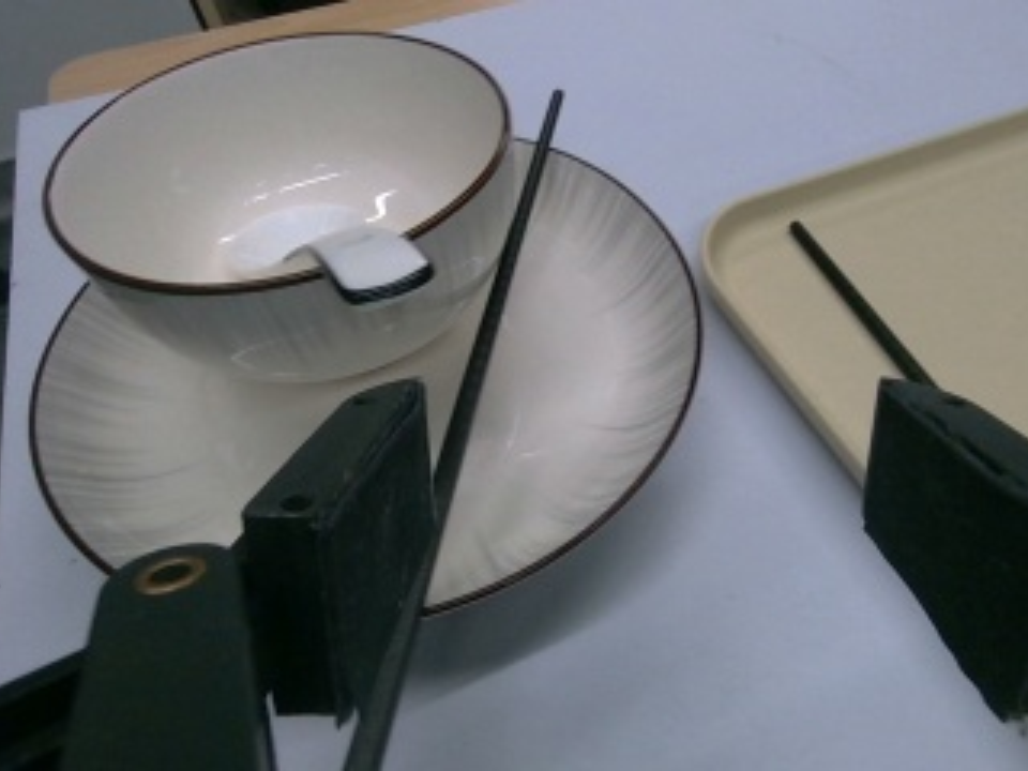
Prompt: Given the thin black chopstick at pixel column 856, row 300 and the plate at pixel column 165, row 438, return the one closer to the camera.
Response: The plate

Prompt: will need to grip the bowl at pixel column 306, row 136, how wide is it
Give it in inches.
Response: About 4.2 inches

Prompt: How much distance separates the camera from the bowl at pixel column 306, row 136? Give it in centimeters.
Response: About 21.8 centimeters

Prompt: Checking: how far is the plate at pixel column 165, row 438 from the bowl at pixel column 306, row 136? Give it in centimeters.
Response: About 10.1 centimeters

